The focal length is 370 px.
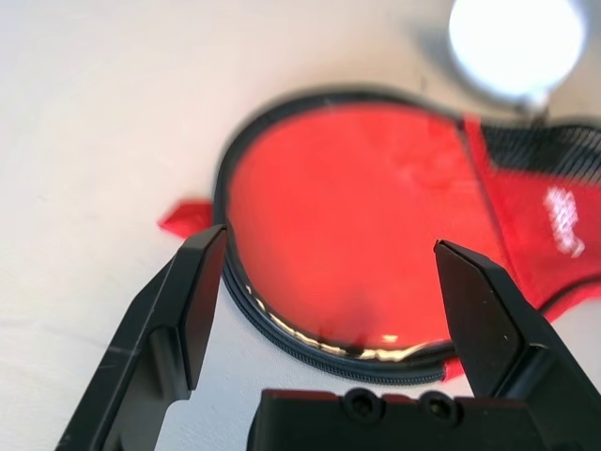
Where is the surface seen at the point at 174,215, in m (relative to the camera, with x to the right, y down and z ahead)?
(-0.077, -0.008, 0.229)

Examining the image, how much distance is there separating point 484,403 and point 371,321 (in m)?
0.147

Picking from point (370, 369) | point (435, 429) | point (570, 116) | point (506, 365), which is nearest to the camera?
point (435, 429)

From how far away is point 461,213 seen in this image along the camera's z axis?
238mm

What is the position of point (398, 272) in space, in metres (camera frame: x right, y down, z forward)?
(0.059, 0.026, 0.219)

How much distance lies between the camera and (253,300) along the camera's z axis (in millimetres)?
208

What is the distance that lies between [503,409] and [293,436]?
3.5 cm

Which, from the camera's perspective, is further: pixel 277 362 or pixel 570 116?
pixel 570 116

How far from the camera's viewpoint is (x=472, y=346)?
0.326 feet

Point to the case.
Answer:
[357, 236]

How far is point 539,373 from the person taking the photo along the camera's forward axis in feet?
0.256

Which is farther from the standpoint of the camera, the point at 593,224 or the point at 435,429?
the point at 593,224

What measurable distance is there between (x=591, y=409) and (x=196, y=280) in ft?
0.277

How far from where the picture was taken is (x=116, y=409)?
0.202 ft

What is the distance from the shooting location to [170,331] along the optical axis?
78 millimetres

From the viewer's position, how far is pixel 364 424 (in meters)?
0.058

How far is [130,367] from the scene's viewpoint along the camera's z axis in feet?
0.224

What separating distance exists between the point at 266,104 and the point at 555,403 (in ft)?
0.807
